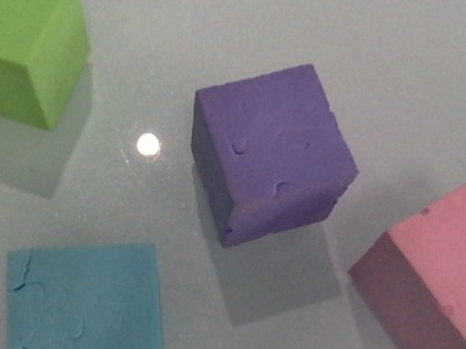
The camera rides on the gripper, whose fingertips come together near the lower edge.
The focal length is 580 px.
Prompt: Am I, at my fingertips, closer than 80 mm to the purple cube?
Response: no

